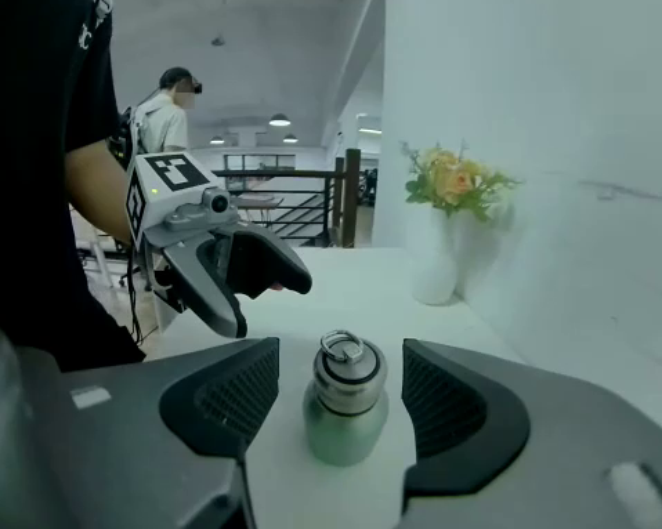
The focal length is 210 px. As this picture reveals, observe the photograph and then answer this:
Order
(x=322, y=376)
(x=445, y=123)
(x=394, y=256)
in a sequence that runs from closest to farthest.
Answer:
(x=322, y=376) < (x=445, y=123) < (x=394, y=256)

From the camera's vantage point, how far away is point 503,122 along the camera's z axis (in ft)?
0.87

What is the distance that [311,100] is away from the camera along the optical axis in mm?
3107

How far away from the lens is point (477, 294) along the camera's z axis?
0.39m

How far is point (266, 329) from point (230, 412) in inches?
12.19

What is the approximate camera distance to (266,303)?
16.70 inches

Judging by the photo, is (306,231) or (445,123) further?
(306,231)

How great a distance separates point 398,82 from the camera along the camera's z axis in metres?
0.66

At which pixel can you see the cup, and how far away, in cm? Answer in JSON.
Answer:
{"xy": [346, 410], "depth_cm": 13.5}

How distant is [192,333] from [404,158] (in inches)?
32.27

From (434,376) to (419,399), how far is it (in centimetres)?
1.9

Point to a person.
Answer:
(166, 115)

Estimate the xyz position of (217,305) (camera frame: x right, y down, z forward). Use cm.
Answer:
(-7.5, 2.9, 13.0)

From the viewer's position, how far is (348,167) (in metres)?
2.11

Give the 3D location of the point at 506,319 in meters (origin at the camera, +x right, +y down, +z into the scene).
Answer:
(0.317, 0.109, 0.310)

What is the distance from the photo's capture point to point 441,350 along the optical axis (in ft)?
0.24

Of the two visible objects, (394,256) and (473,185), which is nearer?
(473,185)

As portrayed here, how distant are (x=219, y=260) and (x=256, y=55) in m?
3.51

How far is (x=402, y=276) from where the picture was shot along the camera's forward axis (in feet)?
1.80
